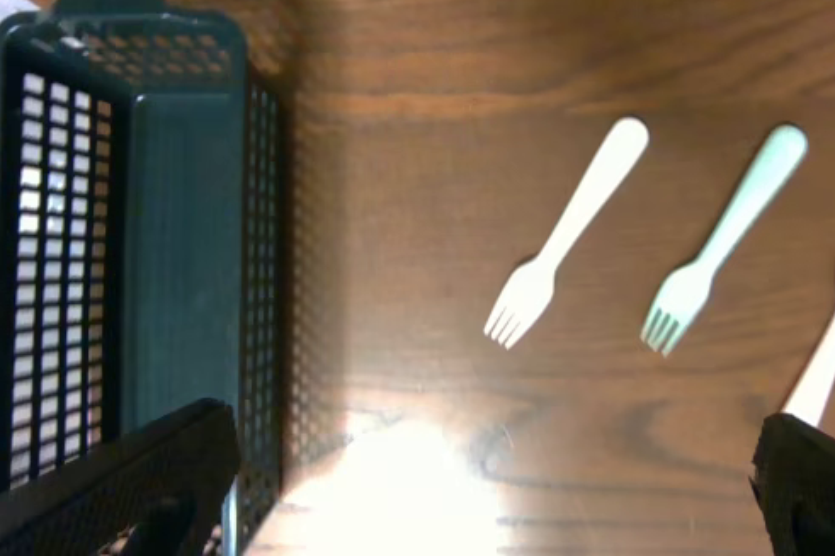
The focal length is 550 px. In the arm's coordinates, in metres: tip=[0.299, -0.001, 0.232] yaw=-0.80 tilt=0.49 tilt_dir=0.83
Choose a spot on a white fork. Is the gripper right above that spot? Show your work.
White fork: pixel (524, 298)
Spot straight below the gripper: (506, 329)
Gap right in the picture ≈ 0.012 m
Gap up in the picture ≈ 0.019 m
Picture right, in the arm's axes = (cos(yaw), sin(yaw)) = (cos(-0.80), sin(-0.80)) = (0.697, -0.717)
Picture up, in the arm's axes = (-sin(yaw), cos(yaw)) = (0.717, 0.697)
Move = gap right * picture right + gap up * picture up = 0.012 * (0.697, -0.717) + 0.019 * (0.717, 0.697) = (0.022, 0.005) m
Goal = tip + move = (0.299, -0.001) + (0.022, 0.005) = (0.321, 0.004) m
Length of the move = sqrt(0.022^2 + 0.005^2) = 0.023 m
Lined up (within 0.02 m)? 0.023 >= 0.02, so no
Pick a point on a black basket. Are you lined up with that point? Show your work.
Black basket: pixel (131, 247)
Spot straight below the gripper: (506, 329)
Gap right in the picture ≈ -0.236 m
Gap up in the picture ≈ 0.050 m
Picture right, in the arm's axes = (cos(yaw), sin(yaw)) = (cos(-0.80), sin(-0.80)) = (0.697, -0.717)
Picture up, in the arm's axes = (-sin(yaw), cos(yaw)) = (0.717, 0.697)
Move = gap right * picture right + gap up * picture up = -0.236 * (0.697, -0.717) + 0.050 * (0.717, 0.697) = (-0.129, 0.204) m
Goal = tip + move = (0.299, -0.001) + (-0.129, 0.204) = (0.170, 0.203) m
Length of the move = sqrt((-0.129)^2 + 0.204^2) = 0.241 m
Lined up (within 0.02 m)? 0.241 >= 0.02, so no
